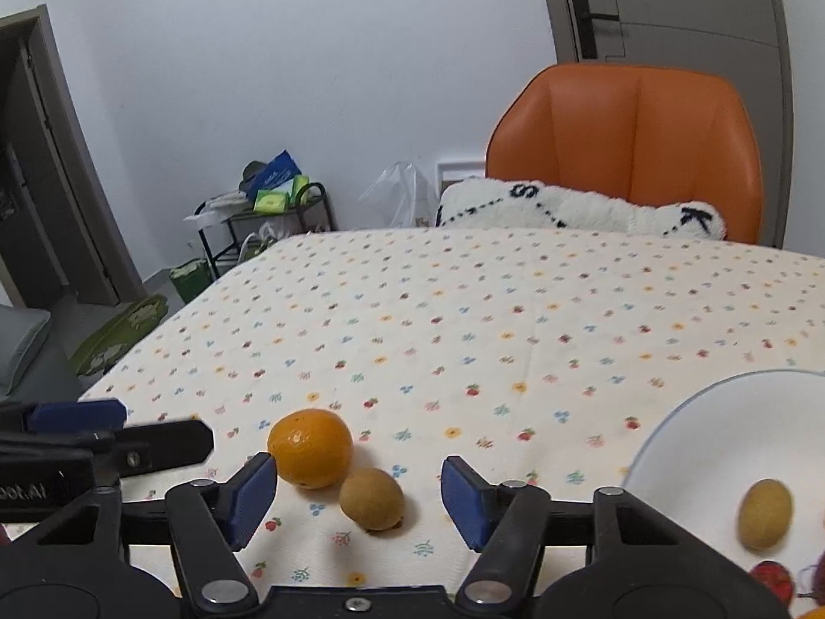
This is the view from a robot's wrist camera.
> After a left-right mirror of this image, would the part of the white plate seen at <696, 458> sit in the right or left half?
left
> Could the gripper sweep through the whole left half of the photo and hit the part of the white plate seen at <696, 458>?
no
